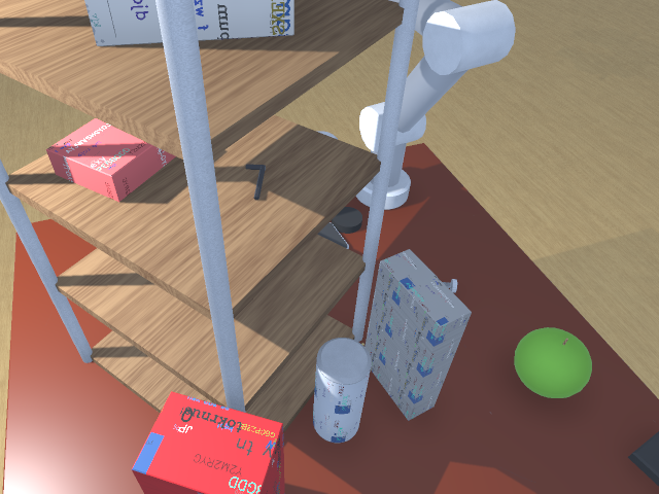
the box at x=413, y=331 depth from viewpoint ... 0.527 m
the spot at x=105, y=341 depth estimate ... 0.645 m
the spot at x=535, y=208 depth estimate ... 2.274 m
